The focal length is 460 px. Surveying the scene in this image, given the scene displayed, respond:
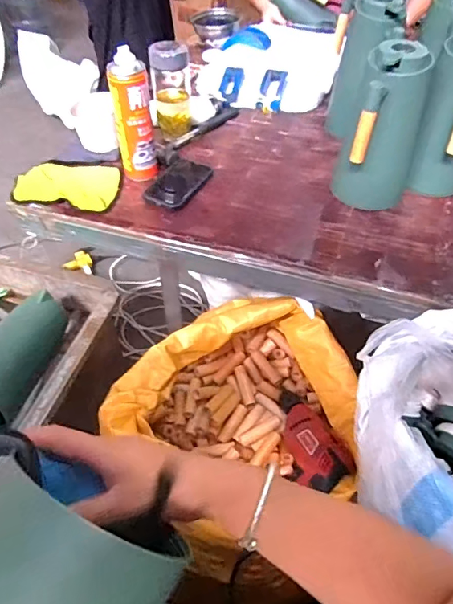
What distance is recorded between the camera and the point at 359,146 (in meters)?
0.728

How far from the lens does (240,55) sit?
4.201 ft

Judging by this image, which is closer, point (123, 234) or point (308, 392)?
point (123, 234)

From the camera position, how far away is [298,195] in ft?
2.860

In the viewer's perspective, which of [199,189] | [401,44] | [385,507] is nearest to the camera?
[385,507]

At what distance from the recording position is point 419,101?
2.421ft

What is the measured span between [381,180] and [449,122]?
0.450ft

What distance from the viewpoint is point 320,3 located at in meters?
1.460

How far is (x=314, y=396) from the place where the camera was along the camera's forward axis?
0.883 m

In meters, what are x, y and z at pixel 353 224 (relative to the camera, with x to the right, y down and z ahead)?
(0.225, -0.138, 0.819)

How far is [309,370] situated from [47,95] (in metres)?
2.320

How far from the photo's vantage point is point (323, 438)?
76.1 cm

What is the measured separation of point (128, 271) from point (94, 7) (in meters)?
0.849

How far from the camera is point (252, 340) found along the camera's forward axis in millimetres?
970

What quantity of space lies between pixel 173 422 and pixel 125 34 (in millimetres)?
1285

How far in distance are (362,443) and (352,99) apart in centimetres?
71.2

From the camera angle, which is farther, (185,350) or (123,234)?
(185,350)

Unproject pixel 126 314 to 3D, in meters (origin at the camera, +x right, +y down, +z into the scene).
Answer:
(-0.344, 0.043, 1.585)

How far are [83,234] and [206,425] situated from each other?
1.361ft

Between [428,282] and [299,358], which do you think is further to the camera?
[299,358]

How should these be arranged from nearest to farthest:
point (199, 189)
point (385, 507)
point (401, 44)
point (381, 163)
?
point (385, 507) < point (401, 44) < point (381, 163) < point (199, 189)

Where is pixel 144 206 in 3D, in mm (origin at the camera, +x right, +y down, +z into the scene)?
(-151, -176, 846)

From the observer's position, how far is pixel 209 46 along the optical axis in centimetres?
136.1
